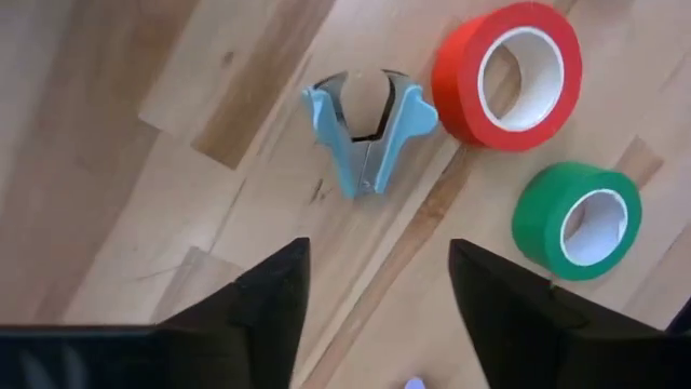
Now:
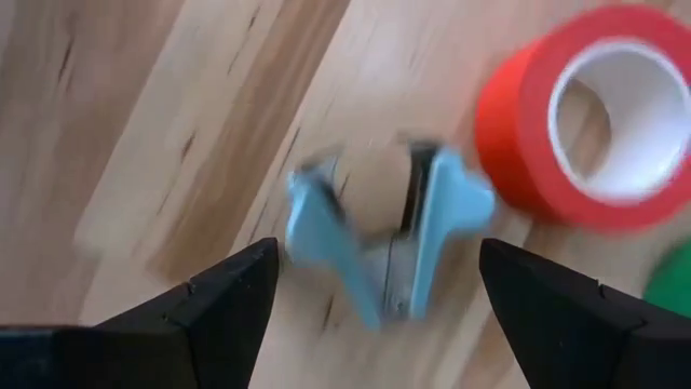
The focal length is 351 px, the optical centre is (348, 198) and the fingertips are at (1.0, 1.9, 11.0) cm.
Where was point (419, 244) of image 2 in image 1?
[387, 144]
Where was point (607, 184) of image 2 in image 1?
[511, 122]
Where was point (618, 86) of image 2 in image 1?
[528, 57]
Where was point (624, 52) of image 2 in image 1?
[534, 34]
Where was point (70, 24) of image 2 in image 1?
out of view
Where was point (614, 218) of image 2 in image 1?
[512, 145]
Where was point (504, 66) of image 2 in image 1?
[458, 30]
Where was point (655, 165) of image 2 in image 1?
[539, 113]
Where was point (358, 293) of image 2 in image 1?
[344, 172]
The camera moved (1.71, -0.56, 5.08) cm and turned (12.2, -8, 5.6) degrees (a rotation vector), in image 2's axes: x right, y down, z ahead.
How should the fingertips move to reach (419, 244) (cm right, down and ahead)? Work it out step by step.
Match in image 1: (387, 144)
Lens distortion: small
Without the rotation = (387, 144) rotated by (-12.2, 8, -5.6) degrees = (435, 213)
Shift in y = 213 - 244 = -31 px
Pixels from centre = 213 - 198 = 15 px
Depth = (focal length * move down - pixels from centre * move ahead) / shift = (351 * (-0.56) - 15 * 5.08) / (-31) = (-196.56 - 76.2) / (-31) = -272.76 / (-31) = 8.8 cm
Right of the camera = (x - centre x) * depth / focal length = (419 - 348) * 8.8 / 351 = 1.8 cm
Down from the camera = (y - centre y) * depth / focal length = (244 - 198) * 8.8 / 351 = 1.2 cm
Offset = (right, down, depth) - fingertips = (1.8, 1.2, 8.8) - (1.0, 1.9, 11.0) = (0.8, -0.7, -2.2) cm
Would closing now pinch that exact spot? maybe
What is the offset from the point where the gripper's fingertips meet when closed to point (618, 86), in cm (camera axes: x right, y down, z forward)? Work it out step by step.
Match in image 1: (528, 57)
Lens distortion: small
Without the rotation = (528, 57) rotated by (-12.2, 8, -5.6) degrees = (568, 111)
Shift in x = 568 - 618 = -50 px
Pixels from centre = 568 - 348 = 220 px
Depth = (focal length * move right - pixels from centre * move ahead) / shift = (351 * 1.71 - 220 * 5.08) / (-50) = (600.21 - 1117.6) / (-50) = -517.39 / (-50) = 10.3 cm
Right of the camera = (x - centre x) * depth / focal length = (618 - 348) * 10.3 / 351 = 7.9 cm
Down from the camera = (y - centre y) * depth / focal length = (86 - 198) * 10.3 / 351 = -3.3 cm
Offset = (right, down, depth) - fingertips = (7.9, -3.3, 10.3) - (1.0, 1.9, 11.0) = (6.9, -5.2, -0.7) cm
Would closing now pinch that exact spot? no
